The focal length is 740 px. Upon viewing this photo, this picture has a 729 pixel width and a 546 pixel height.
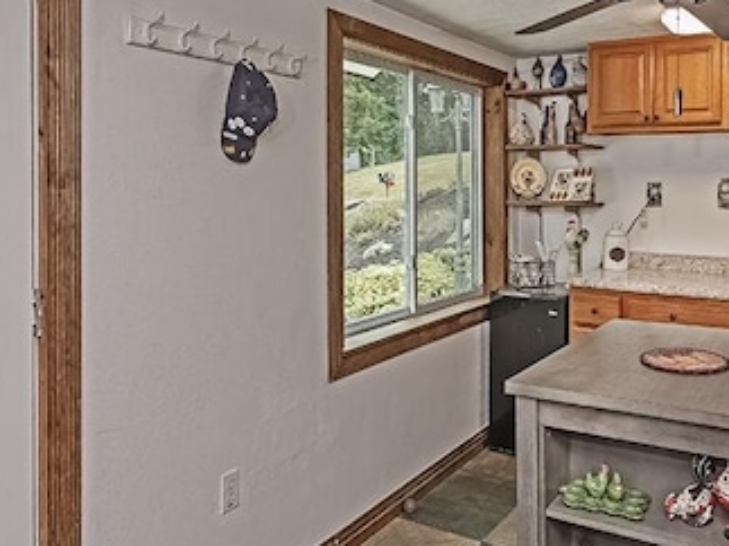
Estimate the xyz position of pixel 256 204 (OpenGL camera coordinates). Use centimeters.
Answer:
(-35, 24, -262)

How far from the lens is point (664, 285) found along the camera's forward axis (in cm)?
351

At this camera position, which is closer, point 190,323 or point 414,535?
point 190,323

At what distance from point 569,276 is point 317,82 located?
6.86 feet

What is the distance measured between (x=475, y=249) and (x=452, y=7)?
1575 mm

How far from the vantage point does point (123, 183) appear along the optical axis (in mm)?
2181

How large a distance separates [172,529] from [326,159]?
1.35 metres

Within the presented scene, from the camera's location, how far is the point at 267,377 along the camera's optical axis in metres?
2.72

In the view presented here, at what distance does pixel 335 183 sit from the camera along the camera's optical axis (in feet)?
9.67

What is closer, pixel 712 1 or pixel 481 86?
pixel 712 1

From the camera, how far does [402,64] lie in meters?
3.48

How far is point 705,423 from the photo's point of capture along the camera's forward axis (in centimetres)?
159

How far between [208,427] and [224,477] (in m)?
0.19

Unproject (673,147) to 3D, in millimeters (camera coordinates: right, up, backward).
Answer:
(1724, 695, -3873)

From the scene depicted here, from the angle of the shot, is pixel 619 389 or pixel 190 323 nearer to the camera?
pixel 619 389

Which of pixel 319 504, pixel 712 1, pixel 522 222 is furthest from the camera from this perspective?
pixel 522 222

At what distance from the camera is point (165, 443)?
2.39m

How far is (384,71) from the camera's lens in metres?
3.48

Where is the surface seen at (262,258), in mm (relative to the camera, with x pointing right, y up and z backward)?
(-334, 60, -2668)

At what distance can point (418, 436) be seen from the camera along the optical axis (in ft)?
11.8

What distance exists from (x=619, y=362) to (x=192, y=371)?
4.24 ft

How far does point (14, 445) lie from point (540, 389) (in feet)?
4.20

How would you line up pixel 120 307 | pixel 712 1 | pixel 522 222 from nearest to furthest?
1. pixel 712 1
2. pixel 120 307
3. pixel 522 222
